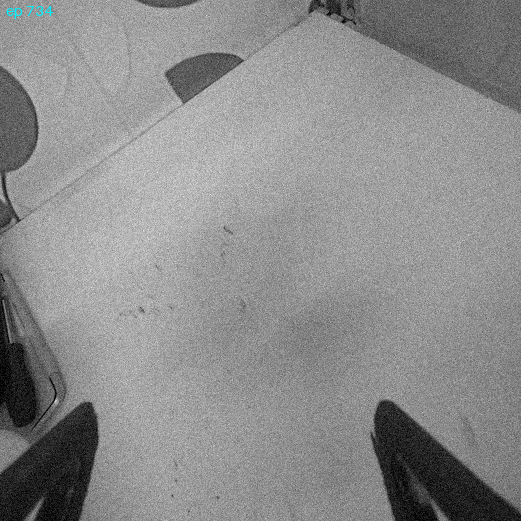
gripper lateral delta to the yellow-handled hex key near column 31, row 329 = 19.0 cm to the left
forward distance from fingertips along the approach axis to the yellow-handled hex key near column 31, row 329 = 15.0 cm
